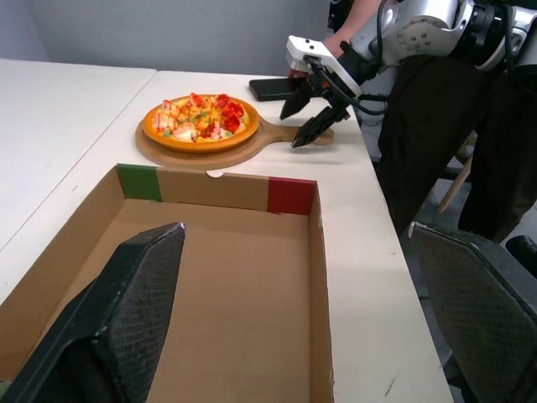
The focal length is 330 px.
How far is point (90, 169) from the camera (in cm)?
39.6
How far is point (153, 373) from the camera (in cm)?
7.5
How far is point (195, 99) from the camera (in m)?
0.484
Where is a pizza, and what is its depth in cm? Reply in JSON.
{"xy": [195, 117], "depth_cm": 45.6}
